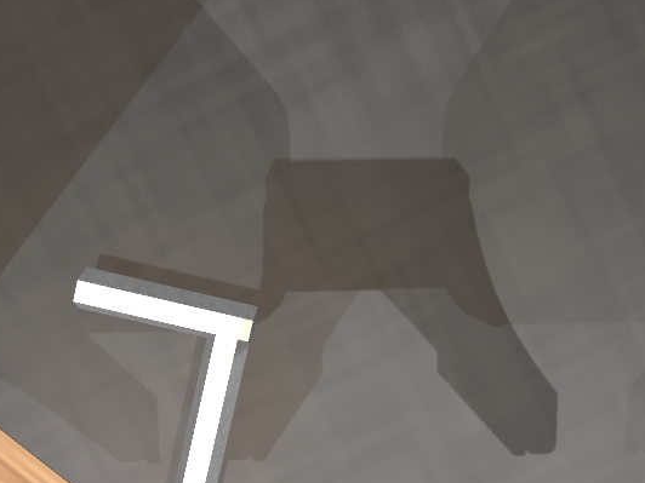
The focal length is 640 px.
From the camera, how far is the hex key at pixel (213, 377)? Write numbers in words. one hundred nine millimetres
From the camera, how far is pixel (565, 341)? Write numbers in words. one hundred fourteen millimetres
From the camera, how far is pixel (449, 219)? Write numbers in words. one hundred twelve millimetres
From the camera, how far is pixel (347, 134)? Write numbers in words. one hundred eleven millimetres
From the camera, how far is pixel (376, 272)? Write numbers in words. one hundred thirteen millimetres
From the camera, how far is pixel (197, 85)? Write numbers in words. one hundred eleven millimetres
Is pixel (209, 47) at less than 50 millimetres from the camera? no
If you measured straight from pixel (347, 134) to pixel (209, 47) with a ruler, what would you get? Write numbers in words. twenty-eight millimetres
